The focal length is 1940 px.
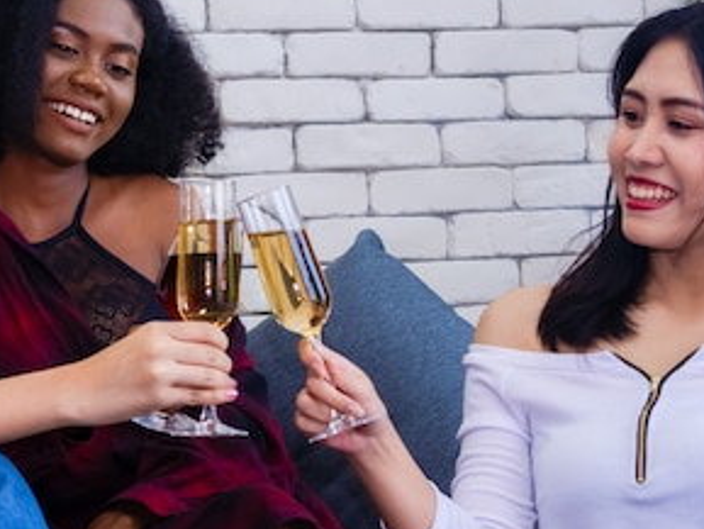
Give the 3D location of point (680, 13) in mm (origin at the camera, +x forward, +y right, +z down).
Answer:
(2171, 361, -277)

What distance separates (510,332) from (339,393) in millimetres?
324

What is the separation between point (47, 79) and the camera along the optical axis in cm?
242

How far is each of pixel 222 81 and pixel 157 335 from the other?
154cm

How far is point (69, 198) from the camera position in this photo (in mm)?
2491

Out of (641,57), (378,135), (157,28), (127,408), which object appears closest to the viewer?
(127,408)

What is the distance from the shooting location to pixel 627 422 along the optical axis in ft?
6.78

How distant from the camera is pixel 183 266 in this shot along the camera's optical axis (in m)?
1.89

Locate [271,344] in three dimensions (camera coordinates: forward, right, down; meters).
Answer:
(2.79, -0.12, 0.12)

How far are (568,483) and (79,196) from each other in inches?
31.4

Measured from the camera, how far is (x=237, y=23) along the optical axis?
11.0ft

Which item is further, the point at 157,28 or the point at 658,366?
the point at 157,28

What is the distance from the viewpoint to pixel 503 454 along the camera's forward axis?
7.01 ft

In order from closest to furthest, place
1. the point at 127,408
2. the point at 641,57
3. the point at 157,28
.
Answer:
the point at 127,408 → the point at 641,57 → the point at 157,28

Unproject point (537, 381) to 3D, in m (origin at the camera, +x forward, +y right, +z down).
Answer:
(2.13, 0.20, 0.13)

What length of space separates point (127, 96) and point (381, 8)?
40.6 inches

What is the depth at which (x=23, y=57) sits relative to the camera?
2414 mm

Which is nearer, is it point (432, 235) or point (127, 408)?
point (127, 408)

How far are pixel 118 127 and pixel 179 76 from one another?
0.22 meters

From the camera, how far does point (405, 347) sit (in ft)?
8.62

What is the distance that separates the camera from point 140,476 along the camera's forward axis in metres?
2.30

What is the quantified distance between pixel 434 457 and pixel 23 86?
704 millimetres
